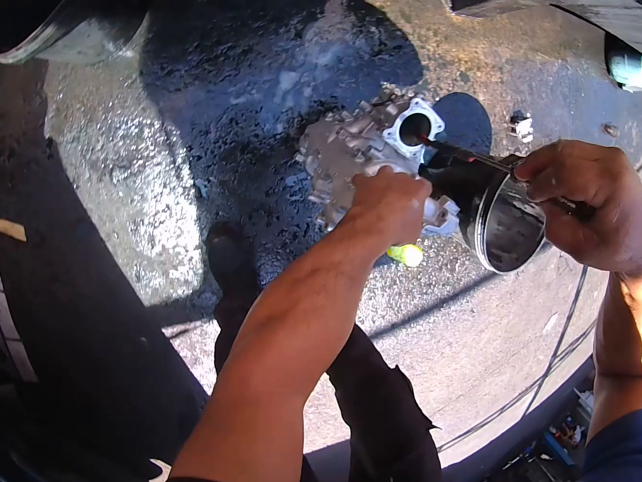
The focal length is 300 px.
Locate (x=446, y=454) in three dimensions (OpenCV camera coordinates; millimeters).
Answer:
(1259, 2274, 2299)

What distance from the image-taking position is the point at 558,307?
5.332 feet

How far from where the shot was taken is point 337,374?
2.065 feet

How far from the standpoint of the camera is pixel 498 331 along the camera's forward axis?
1.420 m

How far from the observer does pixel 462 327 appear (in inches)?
50.53

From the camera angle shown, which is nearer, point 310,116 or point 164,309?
point 310,116

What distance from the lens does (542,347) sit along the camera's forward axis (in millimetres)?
1854

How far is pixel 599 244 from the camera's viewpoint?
127 millimetres

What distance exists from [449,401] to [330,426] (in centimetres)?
86.3

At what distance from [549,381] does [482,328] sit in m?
2.643

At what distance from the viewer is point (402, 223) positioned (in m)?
0.320

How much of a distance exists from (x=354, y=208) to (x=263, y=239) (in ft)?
1.764

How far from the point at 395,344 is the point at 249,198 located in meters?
0.855

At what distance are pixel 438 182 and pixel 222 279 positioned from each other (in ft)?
2.273

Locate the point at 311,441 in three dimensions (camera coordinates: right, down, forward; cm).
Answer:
(-8.4, 112.4, 138.3)

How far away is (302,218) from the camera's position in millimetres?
821

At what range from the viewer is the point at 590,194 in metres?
0.121

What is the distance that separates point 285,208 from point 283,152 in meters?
0.154

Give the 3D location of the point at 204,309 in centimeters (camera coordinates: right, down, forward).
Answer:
(-36.7, 21.0, 85.4)
